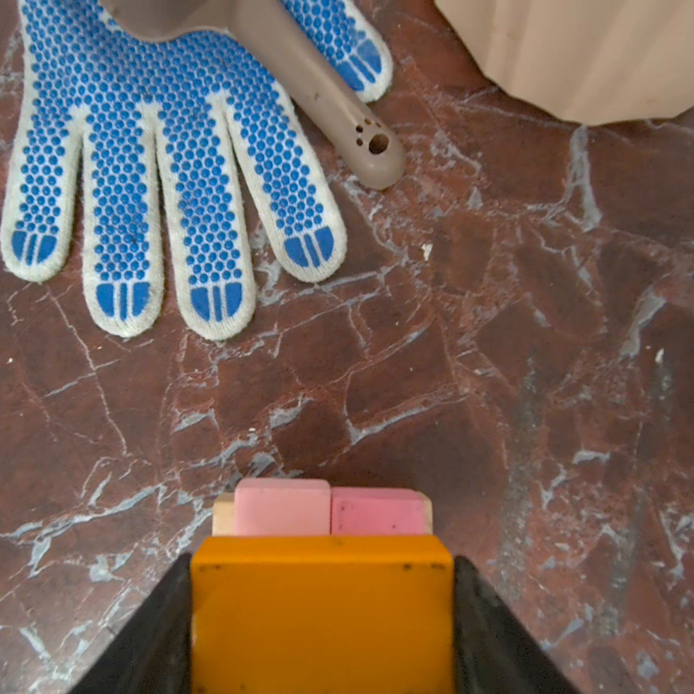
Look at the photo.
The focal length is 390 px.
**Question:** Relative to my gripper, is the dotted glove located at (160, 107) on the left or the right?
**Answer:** left

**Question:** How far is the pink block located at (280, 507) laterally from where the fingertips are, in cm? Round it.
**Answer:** 1 centimeter left

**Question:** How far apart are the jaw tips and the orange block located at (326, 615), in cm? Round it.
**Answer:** around 1 centimeter

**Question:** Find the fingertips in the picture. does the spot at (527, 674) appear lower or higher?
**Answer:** lower

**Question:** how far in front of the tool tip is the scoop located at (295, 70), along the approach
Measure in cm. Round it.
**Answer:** around 12 centimeters

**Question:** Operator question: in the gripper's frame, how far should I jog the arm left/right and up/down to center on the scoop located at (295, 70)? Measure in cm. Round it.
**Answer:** left: 1 centimeter; up: 11 centimeters

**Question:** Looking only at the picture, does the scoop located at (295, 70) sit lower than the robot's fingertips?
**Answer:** no

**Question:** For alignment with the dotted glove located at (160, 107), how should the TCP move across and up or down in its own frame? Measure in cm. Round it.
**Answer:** left: 6 centimeters; up: 10 centimeters

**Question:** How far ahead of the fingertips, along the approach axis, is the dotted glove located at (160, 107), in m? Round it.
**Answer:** around 0.12 meters

